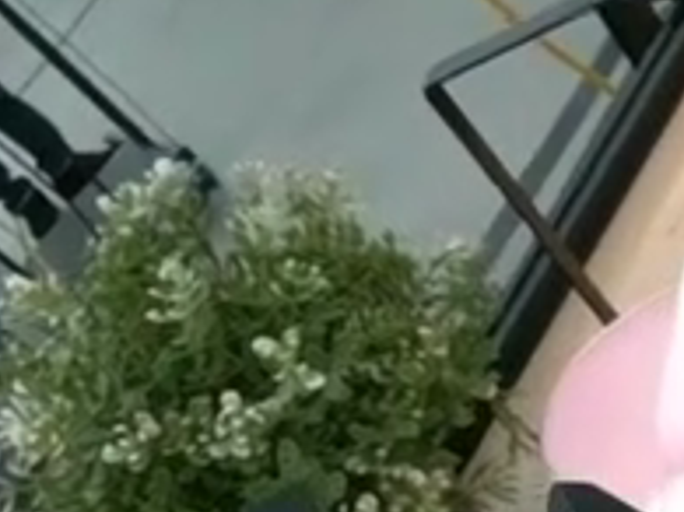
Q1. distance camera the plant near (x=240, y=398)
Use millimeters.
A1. Estimated at 336 millimeters.

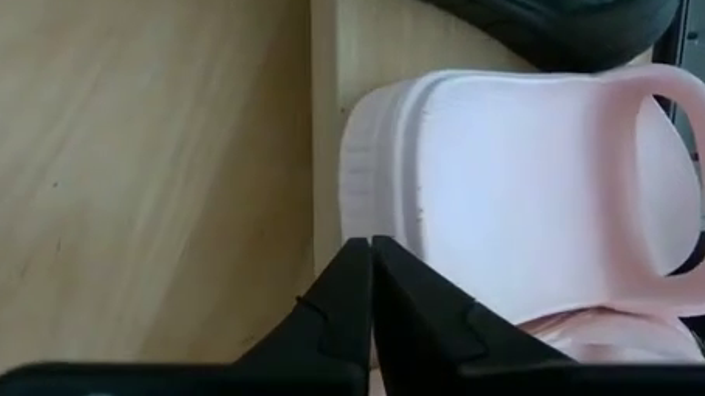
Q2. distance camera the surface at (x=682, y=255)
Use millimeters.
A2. Estimated at 207 millimeters.

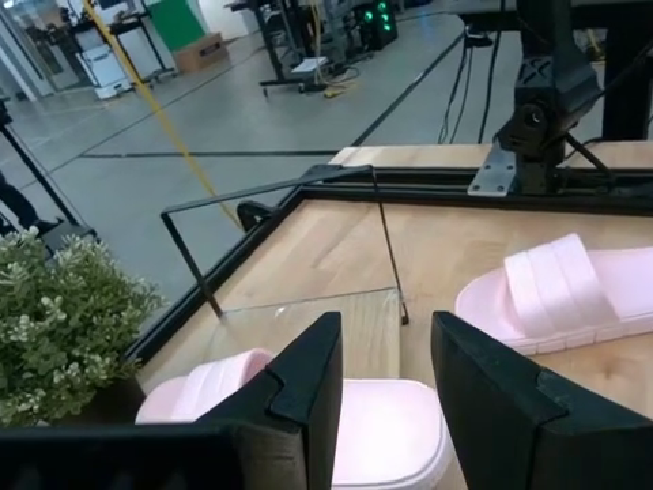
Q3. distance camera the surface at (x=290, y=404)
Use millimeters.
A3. Estimated at 62 millimeters.

